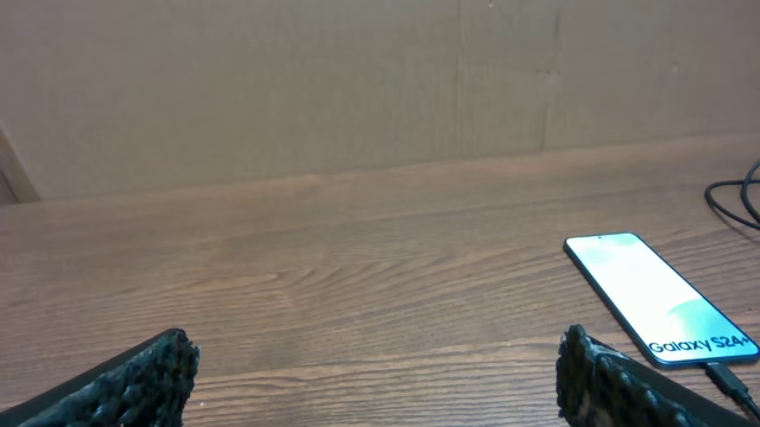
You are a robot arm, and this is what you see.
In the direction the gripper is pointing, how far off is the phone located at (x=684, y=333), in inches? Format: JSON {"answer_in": 5.8}
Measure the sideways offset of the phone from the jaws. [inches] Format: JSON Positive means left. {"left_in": -9.0}
